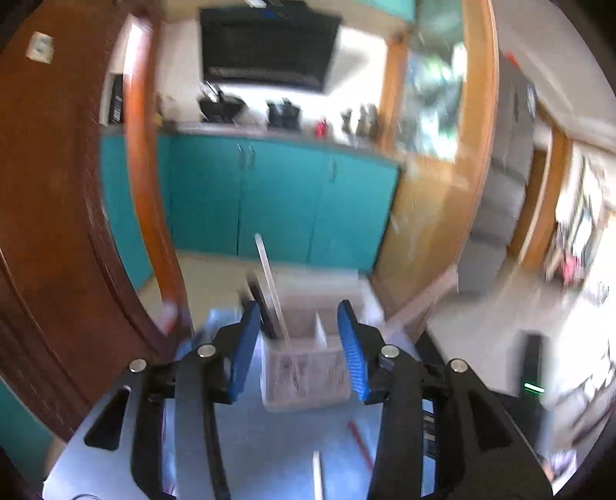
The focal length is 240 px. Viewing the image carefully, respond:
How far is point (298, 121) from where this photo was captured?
4.175ft

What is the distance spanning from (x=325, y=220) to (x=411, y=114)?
2.741 feet

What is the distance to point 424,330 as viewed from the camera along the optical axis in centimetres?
108.9

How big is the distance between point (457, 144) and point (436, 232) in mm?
390

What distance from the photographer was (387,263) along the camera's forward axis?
1.292 m

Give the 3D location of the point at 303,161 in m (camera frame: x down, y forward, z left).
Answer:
(-0.441, 1.138, -0.026)

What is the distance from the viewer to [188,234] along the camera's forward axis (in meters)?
1.258

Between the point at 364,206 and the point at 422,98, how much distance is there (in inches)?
28.89

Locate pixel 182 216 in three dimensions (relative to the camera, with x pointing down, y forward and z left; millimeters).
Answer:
(-181, 1207, 652)

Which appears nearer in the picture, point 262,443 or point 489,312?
point 262,443

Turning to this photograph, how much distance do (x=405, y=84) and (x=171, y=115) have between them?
5.350 feet

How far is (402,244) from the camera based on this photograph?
3.770 feet

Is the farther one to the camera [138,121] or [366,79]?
[366,79]

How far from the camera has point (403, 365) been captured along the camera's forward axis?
2.61 inches

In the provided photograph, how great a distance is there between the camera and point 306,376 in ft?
0.813

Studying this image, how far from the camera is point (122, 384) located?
56mm

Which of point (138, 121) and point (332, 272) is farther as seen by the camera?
point (332, 272)
